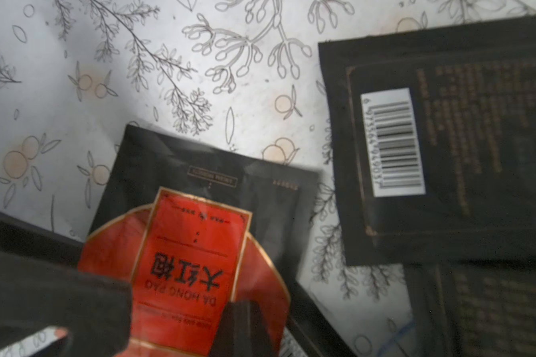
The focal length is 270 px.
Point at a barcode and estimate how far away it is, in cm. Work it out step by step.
Position in the image: (386, 107)
Endpoints: (384, 90), (400, 196)
Size in the image = √((400 - 384)² + (196 - 90)²) = 107 px
Physical size ≈ 3.6 cm
Distance = focal length × physical size / size in the image = 270 × 3.6 / 107 = 9.1 cm
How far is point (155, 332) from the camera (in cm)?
9.3
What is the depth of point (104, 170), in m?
0.115
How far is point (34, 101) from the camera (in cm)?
12.3
